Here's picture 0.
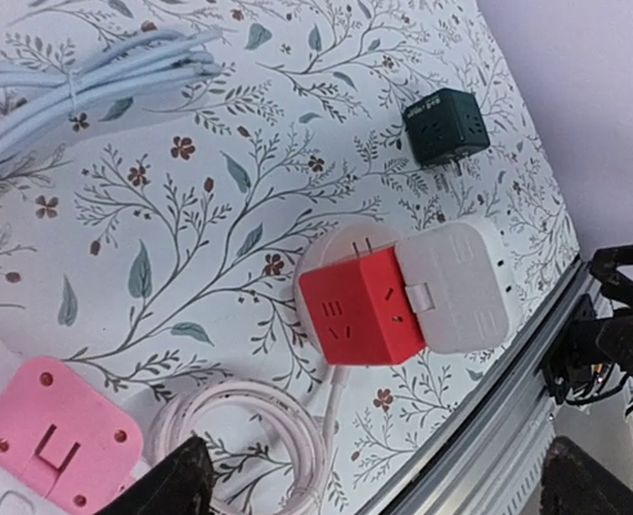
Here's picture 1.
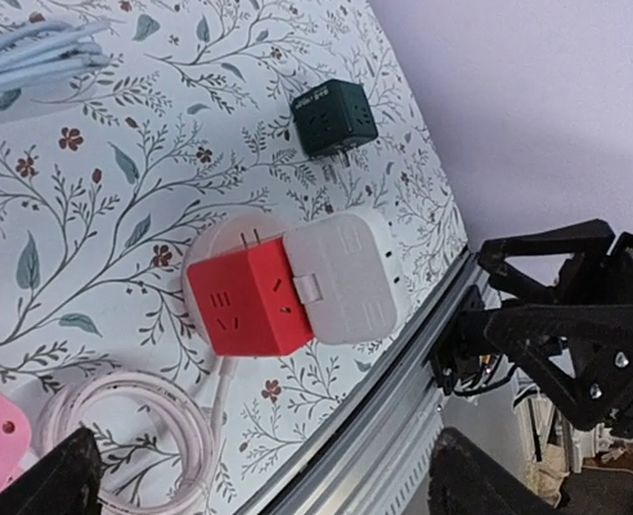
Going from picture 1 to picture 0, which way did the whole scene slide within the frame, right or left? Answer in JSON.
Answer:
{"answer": "right"}
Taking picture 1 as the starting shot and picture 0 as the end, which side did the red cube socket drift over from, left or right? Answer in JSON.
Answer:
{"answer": "left"}
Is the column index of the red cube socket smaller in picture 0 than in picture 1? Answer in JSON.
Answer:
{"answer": "no"}
